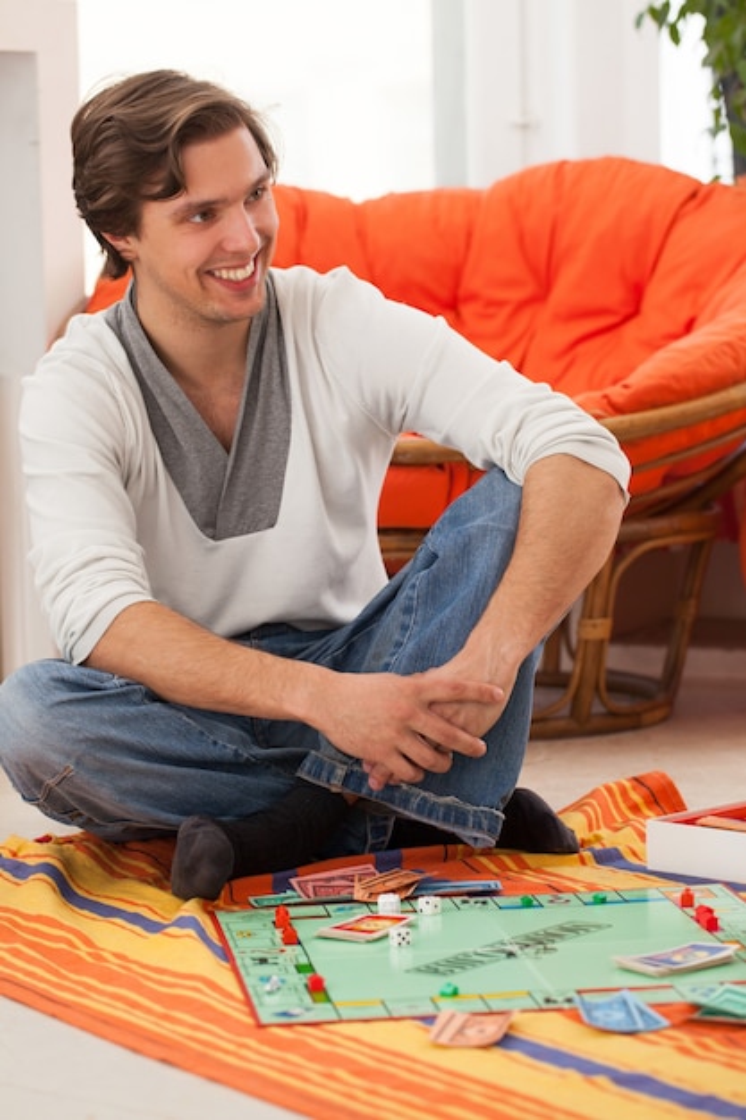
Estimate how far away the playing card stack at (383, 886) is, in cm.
237.9
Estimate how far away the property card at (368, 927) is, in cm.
223.6
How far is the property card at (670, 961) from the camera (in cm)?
210.9
